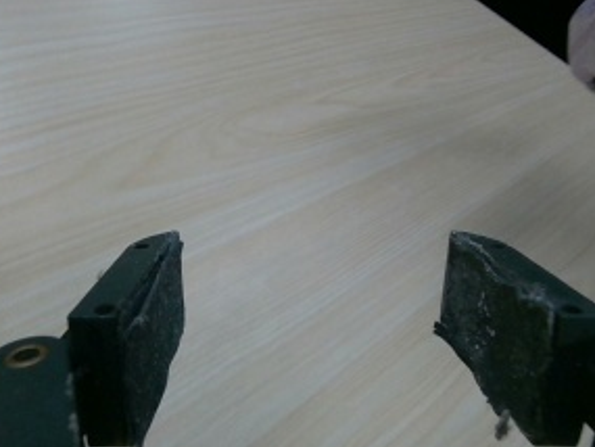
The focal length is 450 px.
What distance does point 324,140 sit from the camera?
30.3 cm

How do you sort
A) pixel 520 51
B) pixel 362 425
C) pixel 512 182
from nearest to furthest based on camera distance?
1. pixel 362 425
2. pixel 512 182
3. pixel 520 51

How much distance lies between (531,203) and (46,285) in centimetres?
31.4

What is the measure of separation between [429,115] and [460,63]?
0.121 m

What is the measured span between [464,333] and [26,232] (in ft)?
0.601

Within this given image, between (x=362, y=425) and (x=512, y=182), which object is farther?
(x=512, y=182)

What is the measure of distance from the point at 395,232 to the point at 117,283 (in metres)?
0.212

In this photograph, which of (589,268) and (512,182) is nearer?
(589,268)

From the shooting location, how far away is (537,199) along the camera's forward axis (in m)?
0.340

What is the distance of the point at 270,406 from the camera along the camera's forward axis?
0.592ft

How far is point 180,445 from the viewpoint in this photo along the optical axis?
6.33 inches

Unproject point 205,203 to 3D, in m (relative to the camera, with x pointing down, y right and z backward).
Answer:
(-0.010, -0.048, -0.236)

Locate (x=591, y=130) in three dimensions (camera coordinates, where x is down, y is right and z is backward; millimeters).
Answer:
(-89, 282, -445)

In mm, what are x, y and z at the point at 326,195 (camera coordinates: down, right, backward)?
(-17, 17, -270)

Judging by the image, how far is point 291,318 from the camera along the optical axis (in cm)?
21.0

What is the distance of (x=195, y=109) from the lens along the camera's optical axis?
0.280 metres

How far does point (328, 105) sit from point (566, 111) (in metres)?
0.273

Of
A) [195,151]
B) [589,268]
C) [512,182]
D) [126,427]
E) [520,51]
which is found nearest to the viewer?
[126,427]

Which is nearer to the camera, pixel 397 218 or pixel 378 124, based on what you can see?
pixel 397 218

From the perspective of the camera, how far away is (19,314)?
0.559ft

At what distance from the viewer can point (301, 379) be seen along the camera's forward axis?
0.632 feet

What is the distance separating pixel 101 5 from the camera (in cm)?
32.2

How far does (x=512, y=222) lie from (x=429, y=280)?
9.8 centimetres
